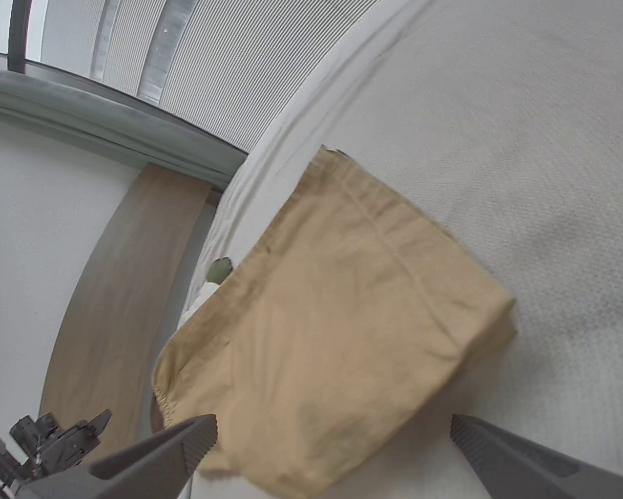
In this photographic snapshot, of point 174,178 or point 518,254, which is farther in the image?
point 174,178

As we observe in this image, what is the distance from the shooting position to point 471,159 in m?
0.121

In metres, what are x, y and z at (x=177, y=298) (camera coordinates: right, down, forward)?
(-0.602, 0.200, 1.052)

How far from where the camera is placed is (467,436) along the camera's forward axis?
2.42 inches

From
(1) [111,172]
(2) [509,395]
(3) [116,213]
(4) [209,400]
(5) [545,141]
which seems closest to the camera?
(2) [509,395]

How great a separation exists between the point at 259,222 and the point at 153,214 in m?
0.981

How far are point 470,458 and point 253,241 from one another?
1.365 ft

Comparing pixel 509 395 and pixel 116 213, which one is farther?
pixel 116 213

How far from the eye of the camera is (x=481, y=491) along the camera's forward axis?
5.1 centimetres

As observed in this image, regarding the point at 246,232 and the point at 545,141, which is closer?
the point at 545,141

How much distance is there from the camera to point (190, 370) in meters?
0.344

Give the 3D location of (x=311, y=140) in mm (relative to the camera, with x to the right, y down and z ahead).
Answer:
(-1, -169, 385)

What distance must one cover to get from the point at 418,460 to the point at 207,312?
1.051 ft

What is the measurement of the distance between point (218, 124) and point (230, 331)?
121.2cm

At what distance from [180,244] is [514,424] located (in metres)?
1.292

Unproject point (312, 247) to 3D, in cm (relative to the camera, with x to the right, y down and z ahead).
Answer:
(0.1, -0.2, 23.0)

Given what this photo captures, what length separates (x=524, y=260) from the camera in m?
0.079

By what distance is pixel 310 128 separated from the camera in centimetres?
42.3

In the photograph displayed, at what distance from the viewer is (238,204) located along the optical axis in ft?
2.477

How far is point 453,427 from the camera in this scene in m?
0.071

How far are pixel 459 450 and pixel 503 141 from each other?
145mm

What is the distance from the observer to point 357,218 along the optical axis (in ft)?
0.599

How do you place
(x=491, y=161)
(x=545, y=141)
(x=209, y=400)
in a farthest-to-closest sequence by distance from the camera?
(x=209, y=400) > (x=491, y=161) > (x=545, y=141)
